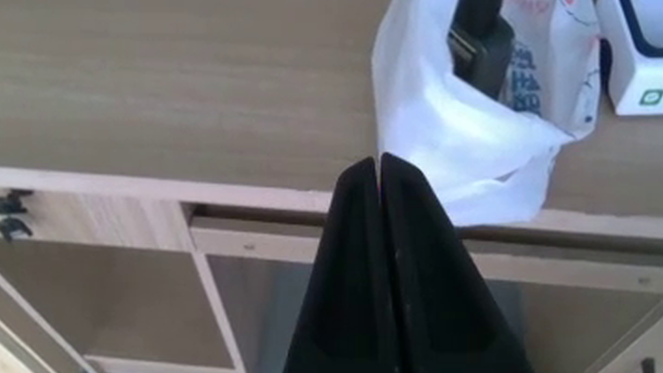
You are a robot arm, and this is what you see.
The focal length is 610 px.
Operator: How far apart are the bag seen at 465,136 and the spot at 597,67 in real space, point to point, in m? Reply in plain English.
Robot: The distance separating the bag seen at 465,136 and the spot at 597,67 is roughly 0.176 metres.
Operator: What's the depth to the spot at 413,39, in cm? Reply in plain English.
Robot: In this image, the depth of the spot at 413,39 is roughly 40.8 centimetres.
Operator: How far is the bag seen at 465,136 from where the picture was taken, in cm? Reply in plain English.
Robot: The camera is separated from the bag seen at 465,136 by 39.6 centimetres.
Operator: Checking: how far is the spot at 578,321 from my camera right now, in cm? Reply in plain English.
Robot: The spot at 578,321 sits 90.5 centimetres from the camera.
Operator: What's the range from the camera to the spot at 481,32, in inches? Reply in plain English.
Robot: From where the picture was taken, the spot at 481,32 is about 17.8 inches away.
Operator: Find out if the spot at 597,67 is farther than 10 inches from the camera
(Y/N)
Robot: Y
